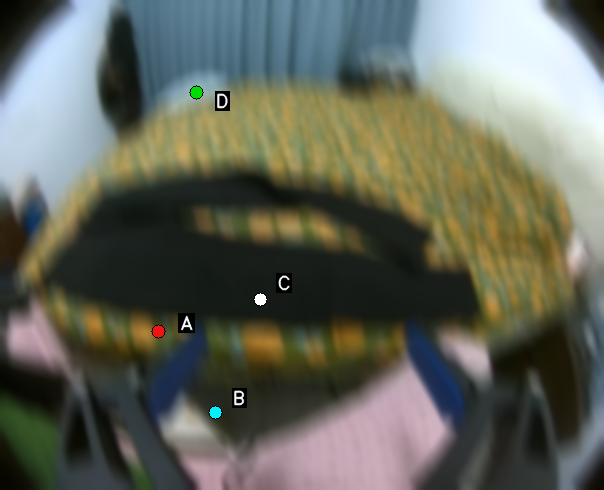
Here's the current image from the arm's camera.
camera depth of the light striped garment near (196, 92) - 102.7 cm
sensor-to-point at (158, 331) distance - 25.8 cm
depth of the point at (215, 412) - 59.6 cm
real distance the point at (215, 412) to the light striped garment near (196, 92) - 161.8 cm
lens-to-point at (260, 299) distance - 30.3 cm
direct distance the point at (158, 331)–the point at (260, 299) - 15.3 cm
